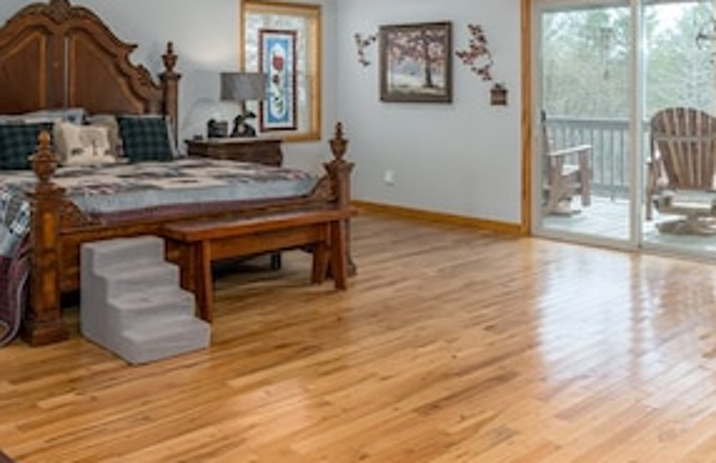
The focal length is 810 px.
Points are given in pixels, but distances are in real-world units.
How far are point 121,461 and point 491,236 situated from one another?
4677mm

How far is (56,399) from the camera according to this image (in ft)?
11.4

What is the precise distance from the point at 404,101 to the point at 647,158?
2536 millimetres

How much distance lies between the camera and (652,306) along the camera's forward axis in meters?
4.88

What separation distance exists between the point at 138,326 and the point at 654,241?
4102 millimetres

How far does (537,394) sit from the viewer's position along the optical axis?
140 inches

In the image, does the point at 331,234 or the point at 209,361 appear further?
the point at 331,234

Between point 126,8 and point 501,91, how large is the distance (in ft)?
11.0

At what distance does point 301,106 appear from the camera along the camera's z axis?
8311mm

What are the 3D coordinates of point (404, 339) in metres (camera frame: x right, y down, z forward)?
(0.24, 0.53, 4.28)

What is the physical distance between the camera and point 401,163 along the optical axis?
8.03 meters

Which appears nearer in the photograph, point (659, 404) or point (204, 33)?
point (659, 404)

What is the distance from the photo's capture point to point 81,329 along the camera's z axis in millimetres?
4422

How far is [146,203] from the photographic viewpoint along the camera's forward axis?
15.4ft

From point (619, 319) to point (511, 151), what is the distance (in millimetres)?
2728

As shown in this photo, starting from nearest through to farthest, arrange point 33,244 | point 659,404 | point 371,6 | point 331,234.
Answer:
point 659,404, point 33,244, point 331,234, point 371,6

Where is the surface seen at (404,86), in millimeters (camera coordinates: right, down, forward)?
(458, -1450, 7873)

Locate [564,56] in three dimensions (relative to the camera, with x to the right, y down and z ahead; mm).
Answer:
(1744, -1489, 6684)

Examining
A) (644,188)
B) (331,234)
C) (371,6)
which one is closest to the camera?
(331,234)

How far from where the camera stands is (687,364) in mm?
3905

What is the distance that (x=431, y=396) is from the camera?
139 inches

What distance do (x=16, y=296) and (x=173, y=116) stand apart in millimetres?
3152
